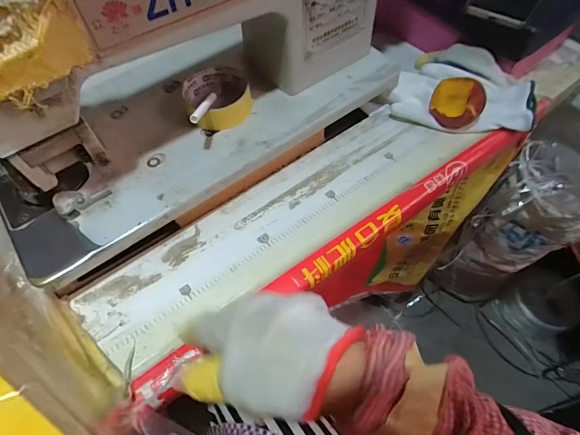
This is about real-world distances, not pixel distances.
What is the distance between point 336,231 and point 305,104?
6.39 inches

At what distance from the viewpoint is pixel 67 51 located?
0.875ft

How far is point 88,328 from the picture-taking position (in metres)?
0.357

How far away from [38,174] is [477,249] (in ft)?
2.740

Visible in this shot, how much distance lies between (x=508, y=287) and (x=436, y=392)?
102.3 cm

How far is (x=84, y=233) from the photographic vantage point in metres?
0.355

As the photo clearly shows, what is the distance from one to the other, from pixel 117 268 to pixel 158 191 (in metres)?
0.096

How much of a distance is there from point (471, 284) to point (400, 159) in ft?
2.750

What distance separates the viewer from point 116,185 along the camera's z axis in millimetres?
386

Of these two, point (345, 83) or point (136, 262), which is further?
point (345, 83)

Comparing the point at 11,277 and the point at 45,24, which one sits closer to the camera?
the point at 45,24

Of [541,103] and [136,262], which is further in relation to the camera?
[541,103]

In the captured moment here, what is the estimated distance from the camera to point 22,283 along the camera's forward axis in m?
0.347

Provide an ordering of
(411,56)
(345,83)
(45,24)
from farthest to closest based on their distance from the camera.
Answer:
(411,56) > (345,83) > (45,24)

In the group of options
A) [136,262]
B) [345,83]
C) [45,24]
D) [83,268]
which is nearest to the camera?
[45,24]

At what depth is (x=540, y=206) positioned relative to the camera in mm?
599

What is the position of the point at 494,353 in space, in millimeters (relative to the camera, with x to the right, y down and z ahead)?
(643, 429, 1128)

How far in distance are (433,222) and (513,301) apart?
0.610 meters

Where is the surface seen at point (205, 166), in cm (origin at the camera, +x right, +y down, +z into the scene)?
(-9.4, -5.7, 39.8)

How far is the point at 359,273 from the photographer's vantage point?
72.0 centimetres

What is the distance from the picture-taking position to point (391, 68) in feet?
1.565

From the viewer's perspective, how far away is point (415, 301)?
44.66 inches

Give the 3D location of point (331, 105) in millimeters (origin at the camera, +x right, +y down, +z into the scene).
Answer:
(51, -137, 442)
